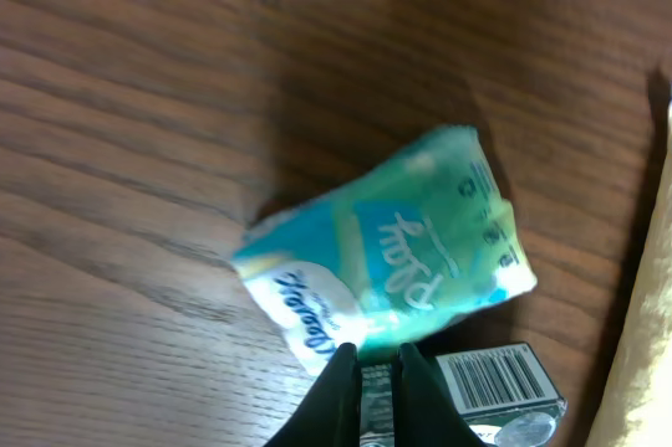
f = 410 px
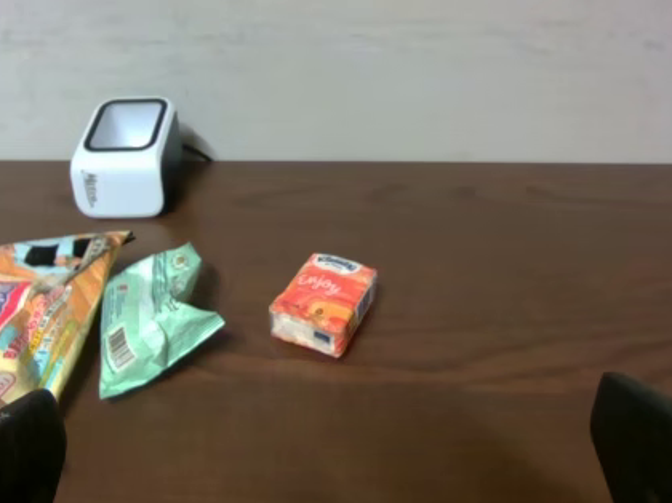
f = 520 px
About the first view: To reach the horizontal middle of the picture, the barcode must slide left.
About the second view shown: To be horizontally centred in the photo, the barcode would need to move right.
